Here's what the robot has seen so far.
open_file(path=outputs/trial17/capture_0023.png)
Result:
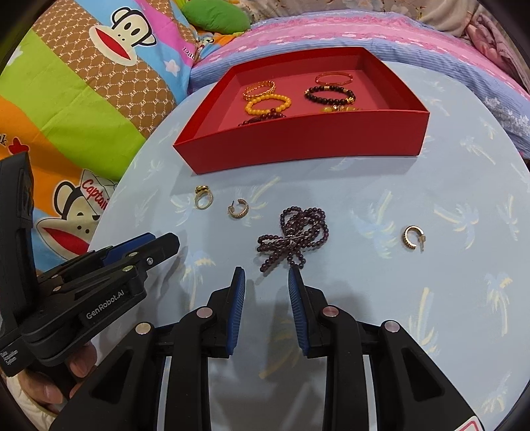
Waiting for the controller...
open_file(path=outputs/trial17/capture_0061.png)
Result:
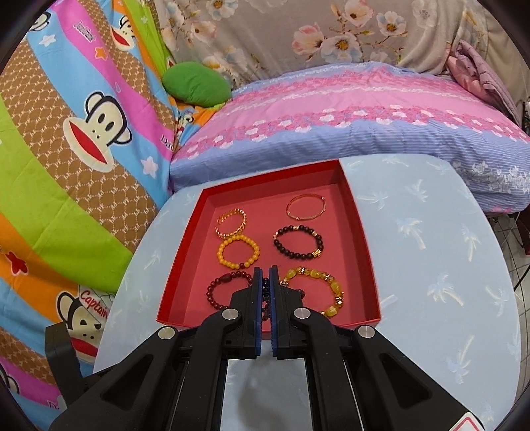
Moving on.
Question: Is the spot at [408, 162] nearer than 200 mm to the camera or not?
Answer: No

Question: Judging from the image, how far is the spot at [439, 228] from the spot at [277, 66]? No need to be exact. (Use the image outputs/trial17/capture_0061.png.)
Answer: Around 1109 mm

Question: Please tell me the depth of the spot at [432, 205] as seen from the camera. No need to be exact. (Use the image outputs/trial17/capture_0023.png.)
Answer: Around 126 mm

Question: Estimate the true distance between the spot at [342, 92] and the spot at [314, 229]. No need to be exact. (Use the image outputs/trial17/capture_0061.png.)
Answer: Around 567 mm

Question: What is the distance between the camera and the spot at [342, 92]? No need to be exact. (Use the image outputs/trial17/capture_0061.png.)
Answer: Around 561 mm

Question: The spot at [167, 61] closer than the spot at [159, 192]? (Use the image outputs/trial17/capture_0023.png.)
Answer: No

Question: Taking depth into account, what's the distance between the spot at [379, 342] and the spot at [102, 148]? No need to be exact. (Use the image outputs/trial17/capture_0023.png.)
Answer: Around 464 mm

